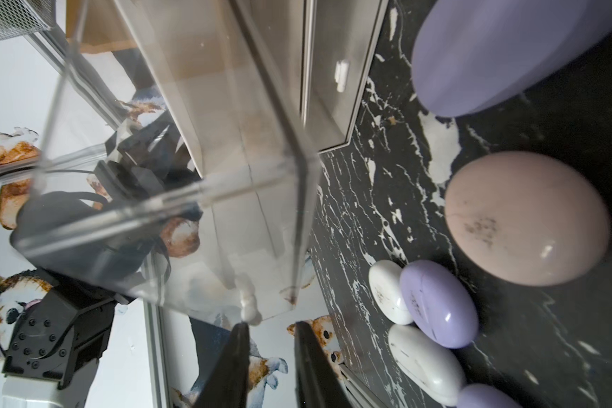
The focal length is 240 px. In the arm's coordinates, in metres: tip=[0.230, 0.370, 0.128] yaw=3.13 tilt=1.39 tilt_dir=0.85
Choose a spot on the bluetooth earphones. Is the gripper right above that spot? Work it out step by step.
Bluetooth earphones: at (526, 219)
Going straight down, the gripper lands at: (488, 266)
Error right in the picture ≈ -0.015 m, ignoring height (the point only appears right of the landing spot because of the viewpoint)
Error up in the picture ≈ 0.023 m
Picture right, in the arm's axes = (cos(yaw), sin(yaw)) = (cos(3.13), sin(3.13)) = (-1.000, 0.012)
Picture up, in the arm's axes = (-sin(yaw), cos(yaw)) = (-0.012, -1.000)
Move = error right * picture right + error up * picture up = -0.015 * (-1.000, 0.012) + 0.023 * (-0.012, -1.000) = (0.015, -0.023) m
Goal = tip + move = (0.230, 0.370) + (0.015, -0.023) = (0.245, 0.347) m
Distance to move = sqrt(0.015^2 + (-0.023)^2) = 0.027 m
Lined up (within 0.02 m)? 0.027 >= 0.02, so no
